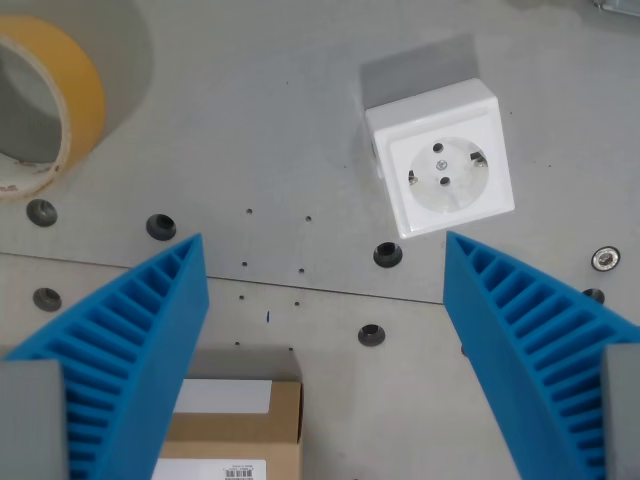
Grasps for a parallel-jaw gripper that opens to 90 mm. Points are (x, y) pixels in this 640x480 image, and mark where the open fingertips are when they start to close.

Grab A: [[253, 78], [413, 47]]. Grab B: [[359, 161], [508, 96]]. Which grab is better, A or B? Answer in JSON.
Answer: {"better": "B", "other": "misses"}

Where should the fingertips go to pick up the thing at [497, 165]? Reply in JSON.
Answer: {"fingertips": [[362, 176], [515, 134]]}

